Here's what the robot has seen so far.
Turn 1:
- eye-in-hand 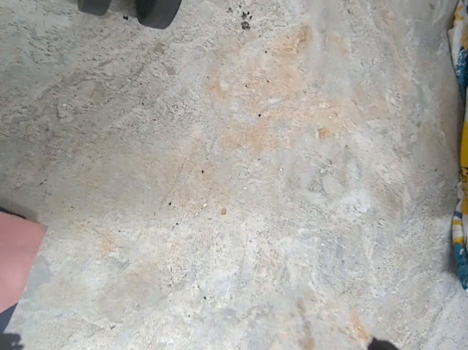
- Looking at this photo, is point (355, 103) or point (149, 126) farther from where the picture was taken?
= point (355, 103)
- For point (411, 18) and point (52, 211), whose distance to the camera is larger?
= point (411, 18)
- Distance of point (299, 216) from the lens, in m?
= 0.253
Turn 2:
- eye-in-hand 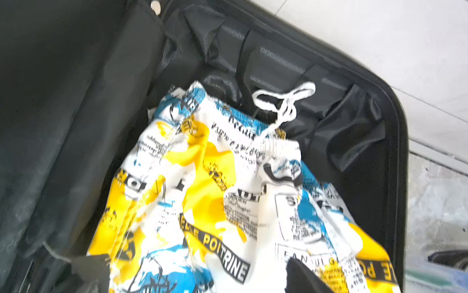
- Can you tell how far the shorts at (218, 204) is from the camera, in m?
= 0.235
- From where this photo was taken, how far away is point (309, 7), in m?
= 0.290
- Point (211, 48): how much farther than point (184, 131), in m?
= 0.055
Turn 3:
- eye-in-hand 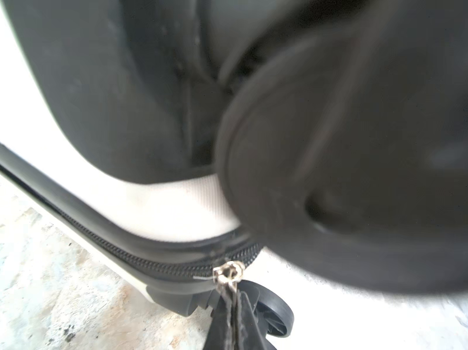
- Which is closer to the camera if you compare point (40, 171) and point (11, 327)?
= point (40, 171)
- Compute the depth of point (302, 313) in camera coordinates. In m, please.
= 0.190
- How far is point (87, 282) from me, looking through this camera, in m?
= 0.178
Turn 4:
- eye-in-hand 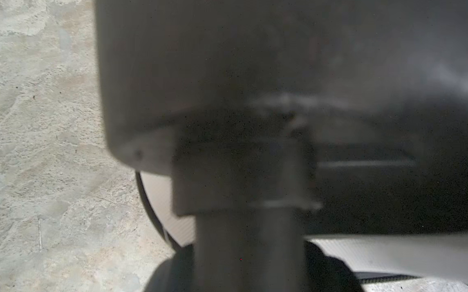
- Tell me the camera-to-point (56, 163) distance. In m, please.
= 0.237
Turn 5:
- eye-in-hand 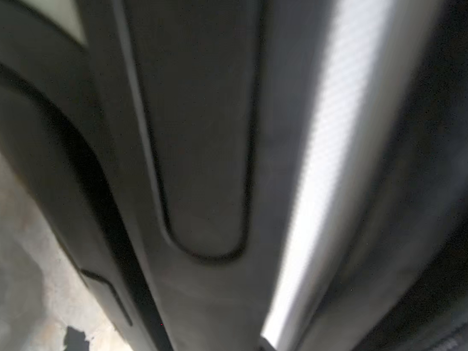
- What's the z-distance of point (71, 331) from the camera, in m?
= 0.104
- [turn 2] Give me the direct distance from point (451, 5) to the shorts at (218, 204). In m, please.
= 0.316
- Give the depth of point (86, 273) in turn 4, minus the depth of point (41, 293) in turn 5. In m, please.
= 0.144
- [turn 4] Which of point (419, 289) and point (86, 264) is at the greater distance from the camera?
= point (419, 289)
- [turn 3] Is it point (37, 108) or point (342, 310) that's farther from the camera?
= point (342, 310)
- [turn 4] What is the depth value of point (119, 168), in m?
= 0.243
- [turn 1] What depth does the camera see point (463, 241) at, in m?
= 0.313
